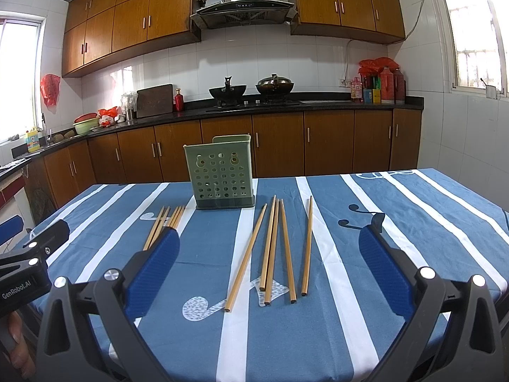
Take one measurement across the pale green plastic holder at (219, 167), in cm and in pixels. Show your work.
Real size ≈ 12.7 cm
Edge pixels: (189, 174), (251, 170)
Size in pixels = √((251 − 189)² + (174 − 170)²) = 62 px
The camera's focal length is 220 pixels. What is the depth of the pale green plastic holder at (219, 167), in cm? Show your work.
Depth = focal length × real size / size in pixels = 220 × 12.7 / 62 = 45.1 cm
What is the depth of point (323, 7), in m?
1.44
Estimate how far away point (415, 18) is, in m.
1.31
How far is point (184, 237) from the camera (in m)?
0.35
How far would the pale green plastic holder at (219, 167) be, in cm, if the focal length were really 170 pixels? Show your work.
Depth = focal length × real size / size in pixels = 170 × 12.7 / 62 = 34.8 cm
